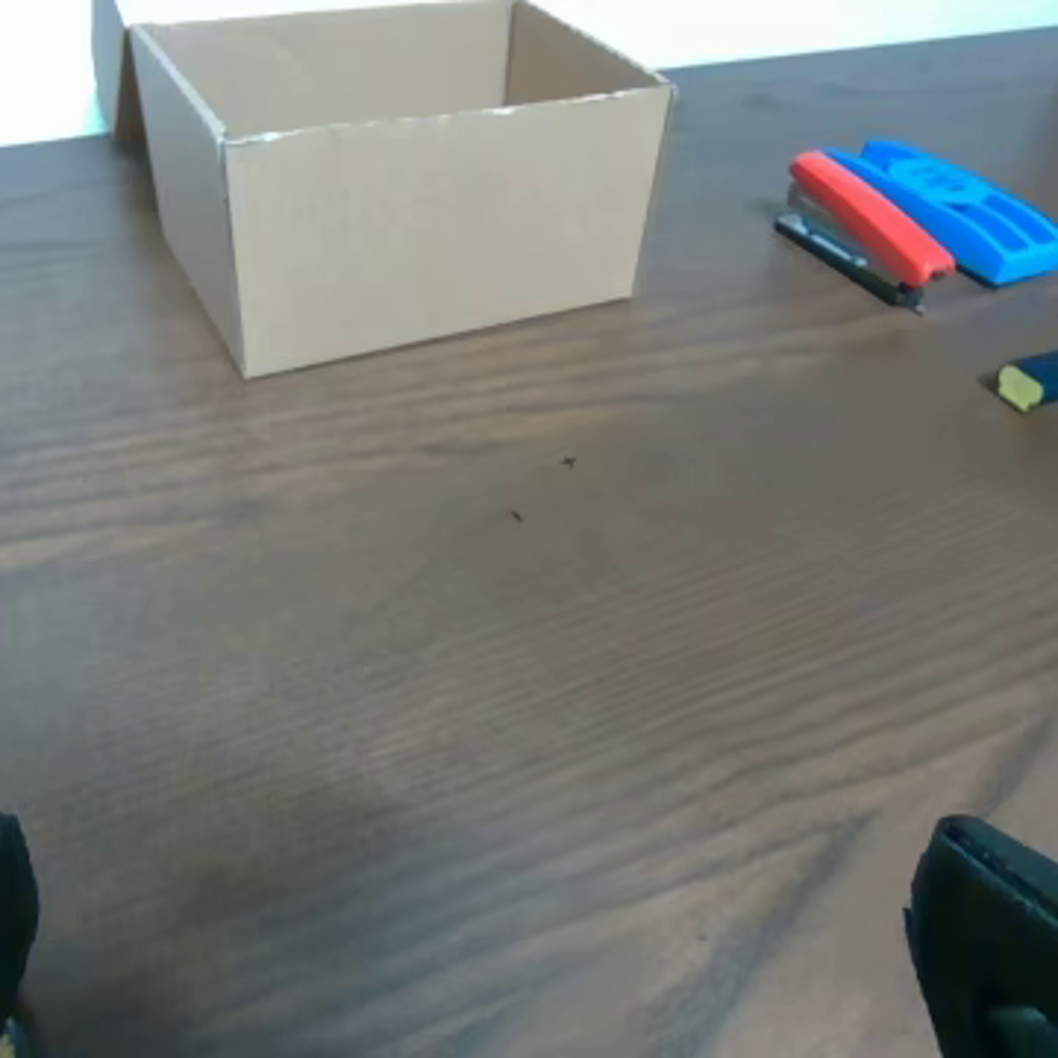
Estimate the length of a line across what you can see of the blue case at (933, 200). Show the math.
Real span ≈ 12.7 cm
Edges: (854, 153), (1051, 271)
Span in pixels = √((1051 − 854)² + (271 − 153)²) = 230 px
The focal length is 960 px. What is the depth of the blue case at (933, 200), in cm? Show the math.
Distance = focal length × real span / span in pixels = 960 × 12.7 / 230 = 53.0 cm
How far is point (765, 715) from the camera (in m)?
0.285
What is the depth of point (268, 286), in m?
0.362
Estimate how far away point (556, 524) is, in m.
0.339
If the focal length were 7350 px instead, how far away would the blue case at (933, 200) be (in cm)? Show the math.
Distance = focal length × real span / span in pixels = 7350 × 12.7 / 230 = 405.8 cm
